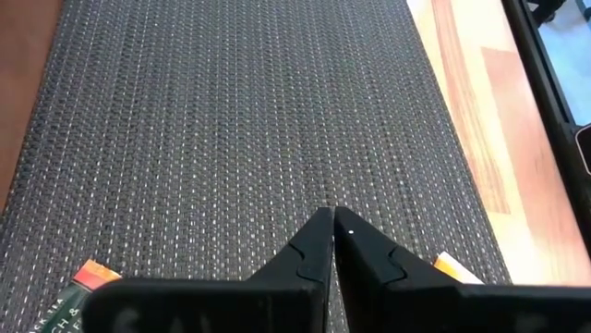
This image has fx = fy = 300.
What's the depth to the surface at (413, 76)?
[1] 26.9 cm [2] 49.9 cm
1
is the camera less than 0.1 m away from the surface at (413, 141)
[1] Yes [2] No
2
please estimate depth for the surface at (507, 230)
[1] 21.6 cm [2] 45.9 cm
1
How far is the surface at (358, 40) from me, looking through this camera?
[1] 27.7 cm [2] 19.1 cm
1
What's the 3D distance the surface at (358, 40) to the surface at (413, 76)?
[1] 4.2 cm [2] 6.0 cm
2
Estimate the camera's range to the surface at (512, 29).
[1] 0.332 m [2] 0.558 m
1
